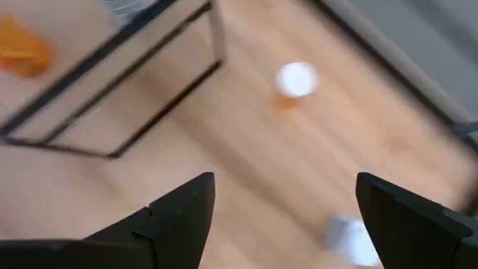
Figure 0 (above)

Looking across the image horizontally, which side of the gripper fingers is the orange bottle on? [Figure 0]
left
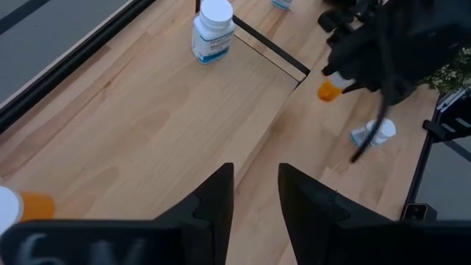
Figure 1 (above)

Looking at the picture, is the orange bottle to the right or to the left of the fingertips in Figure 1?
right
